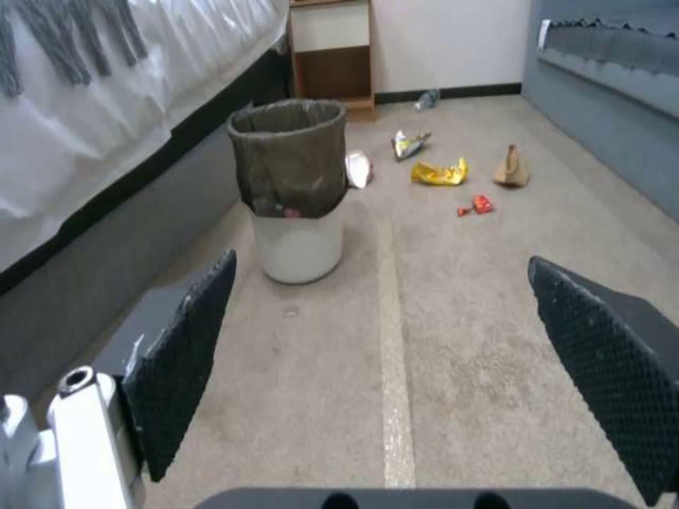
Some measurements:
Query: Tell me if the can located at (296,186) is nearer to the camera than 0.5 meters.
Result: nope
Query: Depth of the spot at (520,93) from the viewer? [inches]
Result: I'd say 74.1 inches.
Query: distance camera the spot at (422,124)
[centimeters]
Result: 161.1 centimeters or so.
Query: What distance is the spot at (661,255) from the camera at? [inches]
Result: About 28.1 inches.
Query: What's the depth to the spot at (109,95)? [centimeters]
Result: It's 57.4 centimeters away.
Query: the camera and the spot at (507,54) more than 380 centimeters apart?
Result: nope
